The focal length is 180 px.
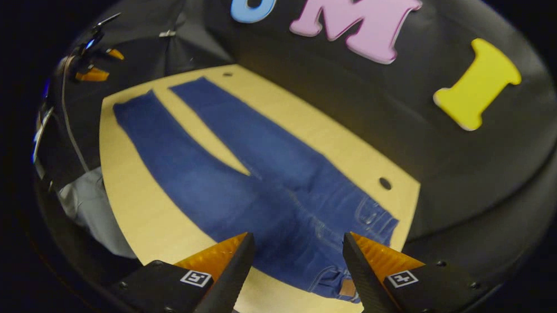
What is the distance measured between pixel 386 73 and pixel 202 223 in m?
0.549

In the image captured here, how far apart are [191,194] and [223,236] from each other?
0.104m

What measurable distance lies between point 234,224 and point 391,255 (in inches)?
10.06

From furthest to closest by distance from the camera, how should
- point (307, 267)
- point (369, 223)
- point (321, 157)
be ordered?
point (321, 157), point (369, 223), point (307, 267)

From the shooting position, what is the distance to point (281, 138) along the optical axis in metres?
0.497

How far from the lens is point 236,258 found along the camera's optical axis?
10.0 cm

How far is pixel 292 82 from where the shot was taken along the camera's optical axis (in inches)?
23.50

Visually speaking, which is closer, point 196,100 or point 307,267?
point 307,267

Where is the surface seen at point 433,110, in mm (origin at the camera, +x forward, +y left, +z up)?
(314, -388, 135)

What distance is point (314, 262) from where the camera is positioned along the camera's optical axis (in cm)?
25.5

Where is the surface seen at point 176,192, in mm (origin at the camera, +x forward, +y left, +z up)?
(293, 193, -76)

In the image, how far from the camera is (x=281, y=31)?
0.446 m

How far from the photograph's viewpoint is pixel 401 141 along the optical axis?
0.448 meters

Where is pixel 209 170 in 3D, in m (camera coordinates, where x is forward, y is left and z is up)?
(0.352, 0.142, -0.032)

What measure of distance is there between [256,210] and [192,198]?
4.82 inches

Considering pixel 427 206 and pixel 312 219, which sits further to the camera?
pixel 427 206

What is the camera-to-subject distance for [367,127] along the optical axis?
20.20 inches

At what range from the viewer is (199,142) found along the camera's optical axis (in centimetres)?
40.6

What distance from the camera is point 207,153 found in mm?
384

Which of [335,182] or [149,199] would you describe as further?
[335,182]

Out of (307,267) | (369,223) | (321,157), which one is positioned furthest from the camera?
(321,157)

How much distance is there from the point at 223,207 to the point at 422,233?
69.7 centimetres

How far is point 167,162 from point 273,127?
31.2 cm
